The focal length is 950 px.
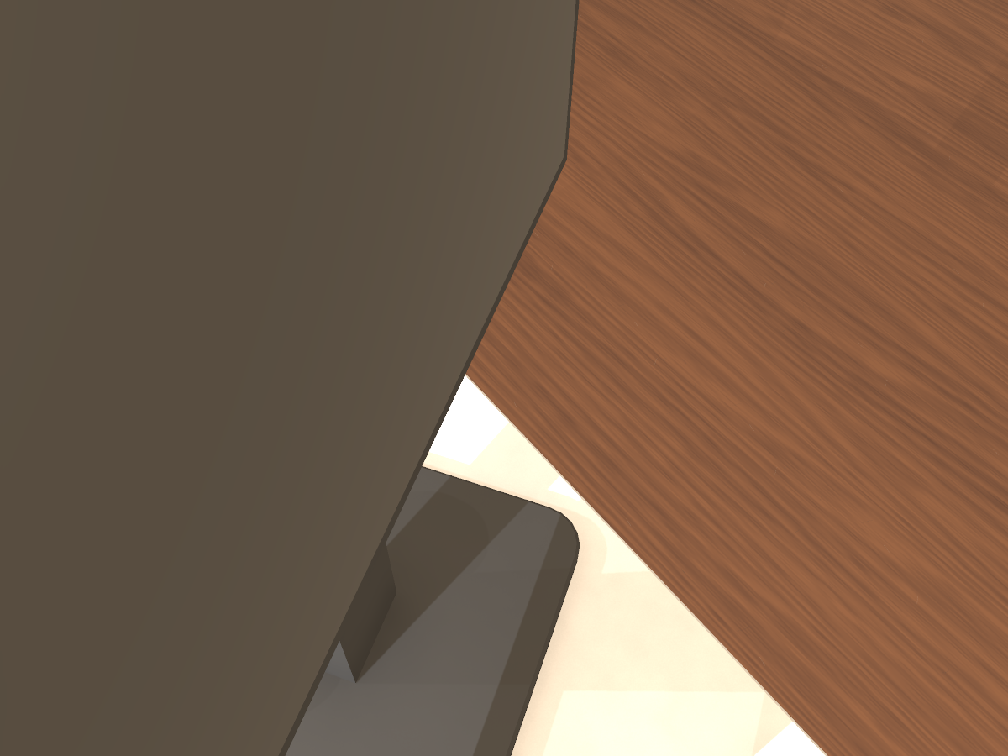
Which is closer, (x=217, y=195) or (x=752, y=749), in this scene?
(x=217, y=195)

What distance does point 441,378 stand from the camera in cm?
46.4

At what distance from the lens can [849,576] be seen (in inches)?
50.91

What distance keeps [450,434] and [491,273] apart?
0.150m

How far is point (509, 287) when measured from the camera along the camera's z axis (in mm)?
1586

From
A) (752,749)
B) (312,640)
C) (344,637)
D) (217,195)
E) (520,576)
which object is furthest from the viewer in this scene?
(520,576)

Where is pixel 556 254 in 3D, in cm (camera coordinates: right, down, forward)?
(9.0, -21.2, 163.0)

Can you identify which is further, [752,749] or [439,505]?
[439,505]

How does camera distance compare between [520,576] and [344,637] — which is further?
[520,576]

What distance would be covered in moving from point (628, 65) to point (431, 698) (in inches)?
65.21

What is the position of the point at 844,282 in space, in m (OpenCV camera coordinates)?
(0.570, -0.159, 1.597)

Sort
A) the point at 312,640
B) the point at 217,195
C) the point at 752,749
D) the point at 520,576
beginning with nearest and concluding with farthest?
the point at 217,195 < the point at 312,640 < the point at 752,749 < the point at 520,576

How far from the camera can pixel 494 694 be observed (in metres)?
0.511

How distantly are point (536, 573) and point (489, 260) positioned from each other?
0.186m

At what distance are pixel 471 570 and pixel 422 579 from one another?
28 millimetres

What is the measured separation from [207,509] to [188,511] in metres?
0.010

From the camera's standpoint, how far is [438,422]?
486 mm

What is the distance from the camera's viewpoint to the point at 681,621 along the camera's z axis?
0.545 metres

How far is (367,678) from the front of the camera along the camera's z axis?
1.691 feet

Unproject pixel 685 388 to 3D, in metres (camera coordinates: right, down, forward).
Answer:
(0.280, 0.016, 1.471)

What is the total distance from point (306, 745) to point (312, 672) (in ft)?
0.389

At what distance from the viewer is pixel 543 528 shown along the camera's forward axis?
1.862ft

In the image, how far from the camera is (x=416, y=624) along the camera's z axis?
533 mm
